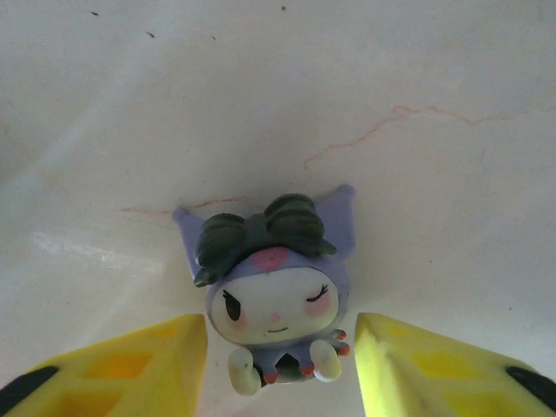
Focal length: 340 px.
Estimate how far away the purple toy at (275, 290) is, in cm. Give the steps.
Physical size ≈ 4.0 cm
Edges: (264, 211), (288, 381)
Apparent size = √((288 − 264)² + (381 − 211)²) = 172 px
Distance from the camera = focal length × physical size ÷ apparent size = 340 × 4.0 ÷ 172 = 7.9 cm
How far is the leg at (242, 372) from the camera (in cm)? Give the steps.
Physical size ≈ 1.0 cm
Edges: (235, 350), (250, 395)
Apparent size = √((250 − 235)² + (395 − 350)²) = 47 px
Distance from the camera = focal length × physical size ÷ apparent size = 340 × 1.0 ÷ 47 = 7.2 cm
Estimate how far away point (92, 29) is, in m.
0.084
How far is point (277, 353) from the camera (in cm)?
7.7
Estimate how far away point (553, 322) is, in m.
0.114
